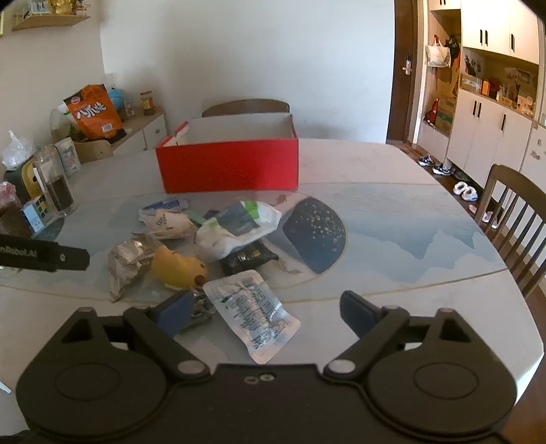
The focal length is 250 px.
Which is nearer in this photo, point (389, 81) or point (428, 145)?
point (389, 81)

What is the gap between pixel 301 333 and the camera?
26.2 cm

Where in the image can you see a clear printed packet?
(253, 308)

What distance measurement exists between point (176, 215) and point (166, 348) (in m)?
0.336

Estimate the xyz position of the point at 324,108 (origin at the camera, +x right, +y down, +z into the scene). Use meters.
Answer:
(0.290, -0.634, 1.306)

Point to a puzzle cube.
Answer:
(37, 210)

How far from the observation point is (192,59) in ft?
3.616

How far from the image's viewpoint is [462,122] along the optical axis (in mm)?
1881

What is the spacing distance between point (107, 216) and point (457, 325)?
574 millimetres

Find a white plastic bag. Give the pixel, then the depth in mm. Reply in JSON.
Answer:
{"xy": [236, 226], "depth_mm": 343}

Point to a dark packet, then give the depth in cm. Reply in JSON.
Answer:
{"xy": [248, 257], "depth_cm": 32.2}

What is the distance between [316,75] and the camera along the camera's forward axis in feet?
3.909

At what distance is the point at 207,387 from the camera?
0.155ft

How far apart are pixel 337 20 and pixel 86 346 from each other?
4.901 ft

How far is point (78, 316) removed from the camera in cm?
6.5

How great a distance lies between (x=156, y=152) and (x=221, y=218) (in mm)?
242

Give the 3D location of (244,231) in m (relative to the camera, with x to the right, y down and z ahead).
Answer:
(-0.038, 0.013, 0.336)

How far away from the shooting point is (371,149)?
2.330ft

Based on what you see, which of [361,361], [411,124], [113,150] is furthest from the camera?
[411,124]

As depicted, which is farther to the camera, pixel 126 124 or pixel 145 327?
pixel 126 124

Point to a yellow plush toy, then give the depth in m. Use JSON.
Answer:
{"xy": [179, 267], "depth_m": 0.288}

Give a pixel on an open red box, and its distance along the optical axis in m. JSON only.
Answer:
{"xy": [229, 167], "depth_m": 0.479}

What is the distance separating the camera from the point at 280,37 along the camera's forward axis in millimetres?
1061
